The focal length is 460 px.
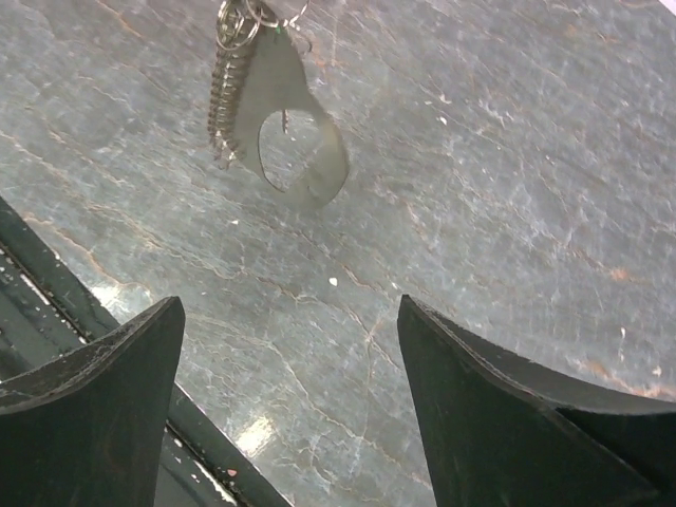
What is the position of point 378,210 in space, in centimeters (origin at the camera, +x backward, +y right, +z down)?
(-42.2, 3.6, -3.9)

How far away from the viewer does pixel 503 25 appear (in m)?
0.517

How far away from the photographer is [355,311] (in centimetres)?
39.3

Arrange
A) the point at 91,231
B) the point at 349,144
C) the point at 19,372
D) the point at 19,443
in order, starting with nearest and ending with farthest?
the point at 19,443 → the point at 19,372 → the point at 91,231 → the point at 349,144

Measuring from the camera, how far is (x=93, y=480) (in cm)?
7.8

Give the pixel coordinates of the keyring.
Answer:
[265,85]

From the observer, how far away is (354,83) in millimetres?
449

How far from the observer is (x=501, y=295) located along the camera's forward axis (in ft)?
1.423

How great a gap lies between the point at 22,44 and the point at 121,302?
0.247 m

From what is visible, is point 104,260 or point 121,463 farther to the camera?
point 104,260

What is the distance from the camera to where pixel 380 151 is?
43.7cm

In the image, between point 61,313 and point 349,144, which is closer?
point 61,313

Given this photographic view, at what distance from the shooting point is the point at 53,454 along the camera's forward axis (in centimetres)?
6.5

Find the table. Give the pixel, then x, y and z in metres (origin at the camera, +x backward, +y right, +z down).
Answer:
(537, 158), at (-0.483, 0.202, -0.096)

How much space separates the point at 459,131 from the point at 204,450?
1.233ft

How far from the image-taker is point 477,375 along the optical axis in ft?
0.289

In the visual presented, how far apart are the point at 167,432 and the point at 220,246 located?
0.494ft

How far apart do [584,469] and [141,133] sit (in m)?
0.401

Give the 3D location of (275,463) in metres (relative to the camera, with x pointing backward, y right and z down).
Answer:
(-0.347, -0.049, 0.162)
